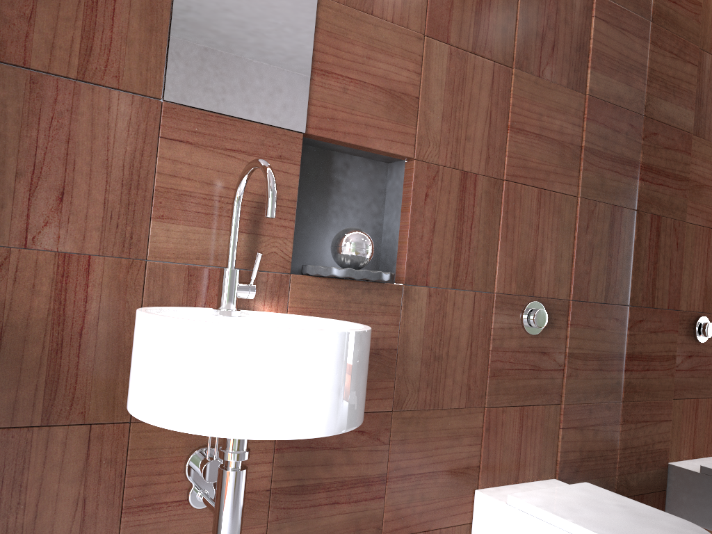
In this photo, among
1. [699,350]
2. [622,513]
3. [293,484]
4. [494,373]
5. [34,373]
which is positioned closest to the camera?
[34,373]

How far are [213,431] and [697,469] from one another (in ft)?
5.09

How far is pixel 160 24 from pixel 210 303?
1.85ft

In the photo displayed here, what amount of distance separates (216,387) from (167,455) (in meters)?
0.43

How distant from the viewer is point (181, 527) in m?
1.26

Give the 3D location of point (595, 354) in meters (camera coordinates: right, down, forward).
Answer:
(0.76, 0.28, 1.95)

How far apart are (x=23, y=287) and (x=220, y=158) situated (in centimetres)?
45

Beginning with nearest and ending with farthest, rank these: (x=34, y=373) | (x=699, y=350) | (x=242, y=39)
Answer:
(x=34, y=373), (x=242, y=39), (x=699, y=350)

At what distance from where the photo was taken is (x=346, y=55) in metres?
1.45

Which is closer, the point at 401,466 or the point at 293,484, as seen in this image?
the point at 293,484

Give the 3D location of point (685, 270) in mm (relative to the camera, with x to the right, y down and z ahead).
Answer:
(1010, 10, 1892)

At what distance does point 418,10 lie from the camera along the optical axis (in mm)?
1556

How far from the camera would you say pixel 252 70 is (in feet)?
4.31

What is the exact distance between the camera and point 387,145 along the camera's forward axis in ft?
4.97

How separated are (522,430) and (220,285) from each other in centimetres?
103

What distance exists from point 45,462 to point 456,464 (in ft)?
3.31

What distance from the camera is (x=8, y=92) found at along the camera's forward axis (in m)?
1.08

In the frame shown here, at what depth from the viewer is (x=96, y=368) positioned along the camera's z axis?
3.83 feet

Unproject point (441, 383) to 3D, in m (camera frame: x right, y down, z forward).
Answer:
(0.22, 0.31, 1.62)

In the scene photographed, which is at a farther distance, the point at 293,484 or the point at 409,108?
the point at 409,108

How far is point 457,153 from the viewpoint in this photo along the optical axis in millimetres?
1634

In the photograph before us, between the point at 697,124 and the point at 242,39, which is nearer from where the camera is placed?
the point at 242,39

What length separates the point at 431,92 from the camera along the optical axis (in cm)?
158
